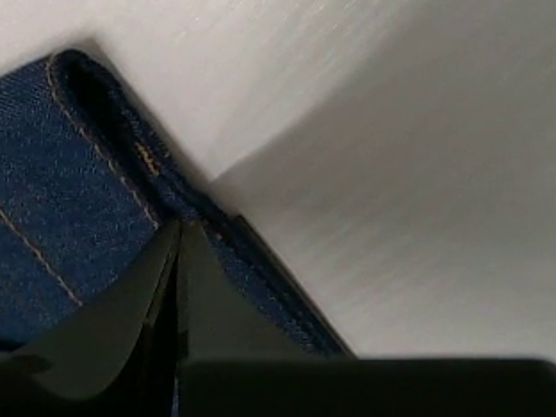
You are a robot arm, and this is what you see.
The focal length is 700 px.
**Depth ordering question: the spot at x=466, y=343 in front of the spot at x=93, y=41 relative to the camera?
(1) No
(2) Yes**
(1) No

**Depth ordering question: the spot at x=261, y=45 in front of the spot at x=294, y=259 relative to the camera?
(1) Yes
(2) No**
(1) Yes

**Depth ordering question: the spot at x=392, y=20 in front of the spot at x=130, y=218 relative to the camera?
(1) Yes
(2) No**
(1) Yes

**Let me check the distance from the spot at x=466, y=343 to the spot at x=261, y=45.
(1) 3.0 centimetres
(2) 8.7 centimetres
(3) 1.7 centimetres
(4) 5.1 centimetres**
(2) 8.7 centimetres

